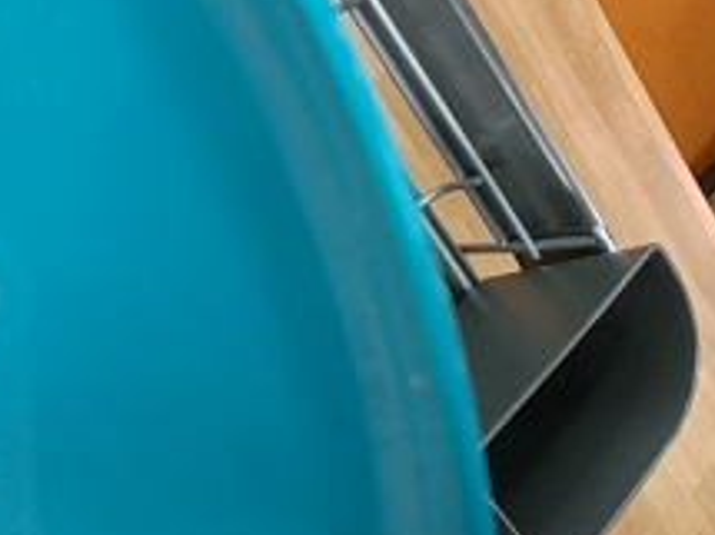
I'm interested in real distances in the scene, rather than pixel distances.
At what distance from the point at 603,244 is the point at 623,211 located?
0.175 meters

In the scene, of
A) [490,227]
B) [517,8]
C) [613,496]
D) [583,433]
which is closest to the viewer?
[613,496]

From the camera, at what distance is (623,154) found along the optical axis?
541mm

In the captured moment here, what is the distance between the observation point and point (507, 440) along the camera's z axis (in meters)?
0.402

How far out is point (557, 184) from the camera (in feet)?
1.253

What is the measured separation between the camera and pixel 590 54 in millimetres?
528

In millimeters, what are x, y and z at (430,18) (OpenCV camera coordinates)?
(26, -90, 364)

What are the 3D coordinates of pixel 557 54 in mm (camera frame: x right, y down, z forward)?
(102, -109, 516)

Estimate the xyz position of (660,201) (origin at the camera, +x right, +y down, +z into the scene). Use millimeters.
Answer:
(167, -37, 554)

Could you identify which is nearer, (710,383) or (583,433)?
(583,433)

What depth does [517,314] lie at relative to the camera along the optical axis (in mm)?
374

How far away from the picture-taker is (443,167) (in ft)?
1.460

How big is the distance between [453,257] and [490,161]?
0.053 metres

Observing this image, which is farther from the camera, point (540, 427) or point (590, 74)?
point (590, 74)

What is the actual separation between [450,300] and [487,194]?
52mm

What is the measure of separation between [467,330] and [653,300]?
0.073m

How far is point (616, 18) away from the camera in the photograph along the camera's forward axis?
4.773 feet

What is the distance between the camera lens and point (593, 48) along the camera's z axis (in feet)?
1.738

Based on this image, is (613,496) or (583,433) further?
(583,433)

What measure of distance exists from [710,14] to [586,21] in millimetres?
1143

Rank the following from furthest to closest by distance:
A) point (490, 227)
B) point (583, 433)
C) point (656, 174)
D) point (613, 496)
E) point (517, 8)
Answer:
point (656, 174), point (517, 8), point (490, 227), point (583, 433), point (613, 496)

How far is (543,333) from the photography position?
345 mm

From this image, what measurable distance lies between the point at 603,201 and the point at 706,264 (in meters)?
0.085
